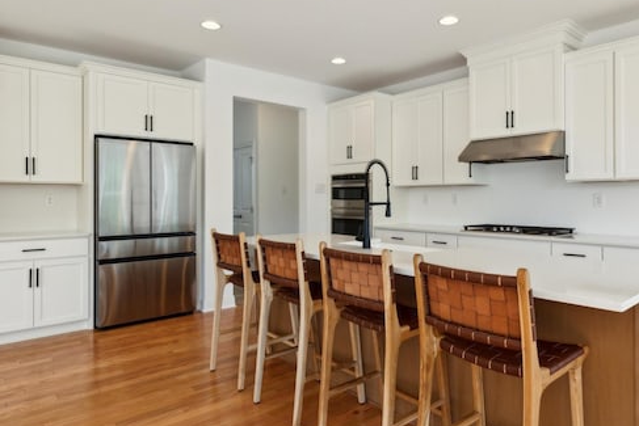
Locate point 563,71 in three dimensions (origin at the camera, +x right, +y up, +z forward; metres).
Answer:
(1.99, 1.15, 3.49)

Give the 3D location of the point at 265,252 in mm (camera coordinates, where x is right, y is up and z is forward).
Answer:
(-298, -220, 2558)

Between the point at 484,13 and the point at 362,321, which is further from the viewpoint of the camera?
the point at 484,13

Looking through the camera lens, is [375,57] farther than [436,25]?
Yes

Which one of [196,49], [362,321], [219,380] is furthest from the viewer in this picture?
[196,49]

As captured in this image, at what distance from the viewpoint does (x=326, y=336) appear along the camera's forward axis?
2108 millimetres

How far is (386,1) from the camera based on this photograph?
3179 mm

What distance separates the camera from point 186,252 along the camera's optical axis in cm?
455

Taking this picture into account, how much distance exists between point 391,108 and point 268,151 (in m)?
2.46

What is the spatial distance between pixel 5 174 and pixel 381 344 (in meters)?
3.49

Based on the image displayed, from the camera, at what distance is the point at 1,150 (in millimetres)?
3921

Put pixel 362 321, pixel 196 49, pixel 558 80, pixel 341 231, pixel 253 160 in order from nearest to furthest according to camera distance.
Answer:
pixel 362 321 → pixel 558 80 → pixel 196 49 → pixel 341 231 → pixel 253 160

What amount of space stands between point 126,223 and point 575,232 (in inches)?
157

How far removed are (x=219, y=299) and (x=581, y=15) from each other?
3.46 metres

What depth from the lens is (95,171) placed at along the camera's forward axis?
161 inches

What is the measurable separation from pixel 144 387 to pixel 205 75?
3.08 m

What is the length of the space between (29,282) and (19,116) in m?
1.42

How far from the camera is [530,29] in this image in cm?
356

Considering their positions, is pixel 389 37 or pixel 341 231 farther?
pixel 341 231

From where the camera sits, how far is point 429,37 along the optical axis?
3.87m

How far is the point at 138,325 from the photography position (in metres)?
4.27

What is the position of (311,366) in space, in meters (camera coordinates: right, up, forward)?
(-0.04, -1.00, 2.97)

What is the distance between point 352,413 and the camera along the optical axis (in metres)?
2.45
